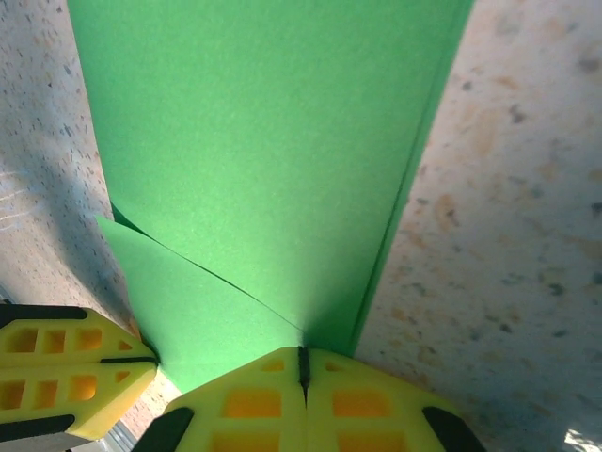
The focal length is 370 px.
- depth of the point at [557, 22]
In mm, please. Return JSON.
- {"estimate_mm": 40}
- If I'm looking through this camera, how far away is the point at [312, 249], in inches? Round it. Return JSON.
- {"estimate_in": 3}
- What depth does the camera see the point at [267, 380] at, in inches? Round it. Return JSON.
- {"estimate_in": 3}
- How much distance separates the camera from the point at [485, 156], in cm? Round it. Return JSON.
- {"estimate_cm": 5}
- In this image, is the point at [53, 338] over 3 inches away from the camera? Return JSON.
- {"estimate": true}
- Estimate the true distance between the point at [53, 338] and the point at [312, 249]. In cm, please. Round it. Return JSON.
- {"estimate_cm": 14}
